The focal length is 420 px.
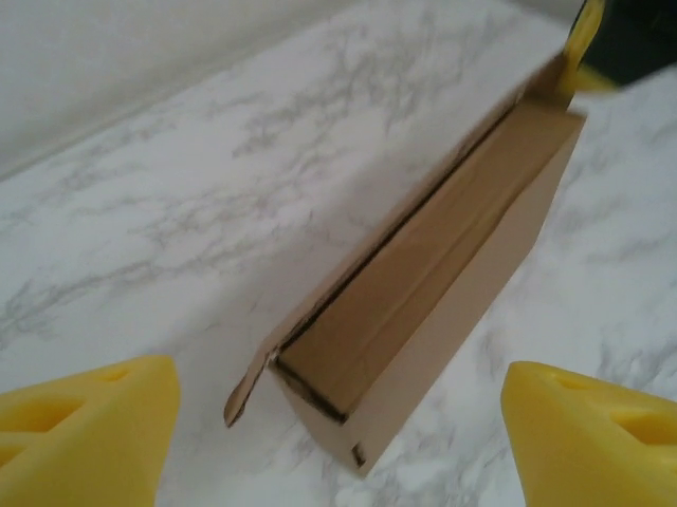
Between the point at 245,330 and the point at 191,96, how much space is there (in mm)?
378

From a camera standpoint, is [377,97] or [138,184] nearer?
[138,184]

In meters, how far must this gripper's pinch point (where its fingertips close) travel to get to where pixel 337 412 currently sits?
0.108

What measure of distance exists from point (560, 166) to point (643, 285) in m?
0.187

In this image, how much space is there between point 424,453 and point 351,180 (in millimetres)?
300

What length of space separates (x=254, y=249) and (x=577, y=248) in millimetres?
338

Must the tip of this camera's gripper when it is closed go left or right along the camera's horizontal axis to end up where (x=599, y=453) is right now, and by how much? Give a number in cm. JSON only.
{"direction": "right", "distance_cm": 3.8}

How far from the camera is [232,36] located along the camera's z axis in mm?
632

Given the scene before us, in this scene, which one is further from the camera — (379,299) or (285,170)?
(285,170)

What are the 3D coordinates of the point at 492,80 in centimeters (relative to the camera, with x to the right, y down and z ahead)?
(22.1, -24.4, 58.6)

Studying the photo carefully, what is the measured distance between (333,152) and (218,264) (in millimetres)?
201

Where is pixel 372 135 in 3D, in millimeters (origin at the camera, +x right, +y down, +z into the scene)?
(46, -149, 532)

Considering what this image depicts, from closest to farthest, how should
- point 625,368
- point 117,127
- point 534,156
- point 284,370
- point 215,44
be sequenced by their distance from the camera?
point 284,370, point 534,156, point 625,368, point 117,127, point 215,44

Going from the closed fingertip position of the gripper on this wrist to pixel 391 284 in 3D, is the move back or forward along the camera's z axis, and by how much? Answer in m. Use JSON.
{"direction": "forward", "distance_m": 0.140}

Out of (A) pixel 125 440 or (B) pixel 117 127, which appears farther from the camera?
(B) pixel 117 127

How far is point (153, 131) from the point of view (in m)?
0.553

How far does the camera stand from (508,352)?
1.216 feet

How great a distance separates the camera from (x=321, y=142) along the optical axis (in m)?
0.529

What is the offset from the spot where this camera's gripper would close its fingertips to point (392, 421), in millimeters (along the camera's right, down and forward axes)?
(38, 89, 192)

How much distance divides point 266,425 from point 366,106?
0.421 m

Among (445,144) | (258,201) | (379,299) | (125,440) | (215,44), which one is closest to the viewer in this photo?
(125,440)

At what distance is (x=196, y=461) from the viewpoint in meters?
0.332

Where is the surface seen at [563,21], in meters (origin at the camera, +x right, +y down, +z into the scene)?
(0.368, -0.375, 0.667)

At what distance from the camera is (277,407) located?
35.3 cm

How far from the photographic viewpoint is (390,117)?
0.550 m

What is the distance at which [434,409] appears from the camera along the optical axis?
347 millimetres

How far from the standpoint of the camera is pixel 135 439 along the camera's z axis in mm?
78
